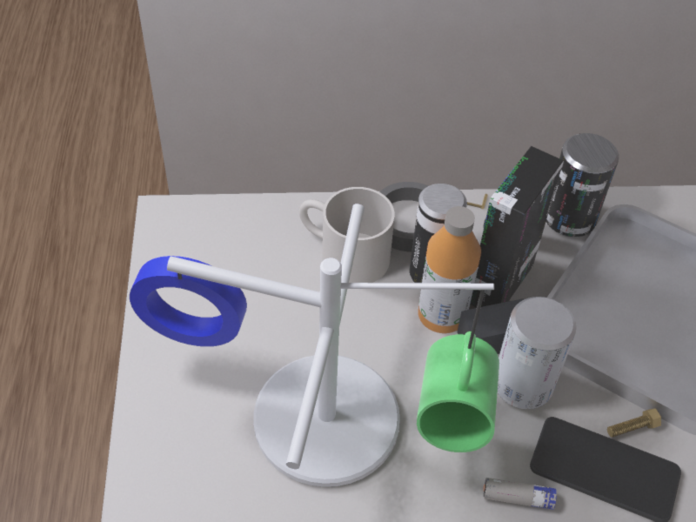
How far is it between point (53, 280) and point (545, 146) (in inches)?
43.69

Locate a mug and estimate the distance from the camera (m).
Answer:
(372, 224), 1.150 m

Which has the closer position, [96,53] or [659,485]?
[659,485]

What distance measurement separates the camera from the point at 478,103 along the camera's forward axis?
1478mm

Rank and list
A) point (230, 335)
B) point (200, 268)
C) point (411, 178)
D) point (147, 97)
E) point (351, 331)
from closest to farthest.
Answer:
point (200, 268), point (230, 335), point (351, 331), point (411, 178), point (147, 97)

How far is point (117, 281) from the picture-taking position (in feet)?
6.76

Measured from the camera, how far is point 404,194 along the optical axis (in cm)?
120.5

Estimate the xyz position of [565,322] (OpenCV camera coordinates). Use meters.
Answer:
(0.218, 0.061, 0.949)

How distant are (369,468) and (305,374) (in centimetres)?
12.9

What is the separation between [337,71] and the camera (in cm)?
141.4

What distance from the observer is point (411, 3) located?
4.354ft

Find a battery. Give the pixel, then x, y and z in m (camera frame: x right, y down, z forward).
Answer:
(519, 493), at (0.171, 0.231, 0.941)

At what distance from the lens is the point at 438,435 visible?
35.70 inches

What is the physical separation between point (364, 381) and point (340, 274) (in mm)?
250

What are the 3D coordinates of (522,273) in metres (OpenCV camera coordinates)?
(0.204, 0.015, 1.110)

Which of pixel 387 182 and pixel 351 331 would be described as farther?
pixel 387 182

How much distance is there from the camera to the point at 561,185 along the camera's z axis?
1.13 m

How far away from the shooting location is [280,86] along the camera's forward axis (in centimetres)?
143.0

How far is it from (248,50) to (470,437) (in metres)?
0.72
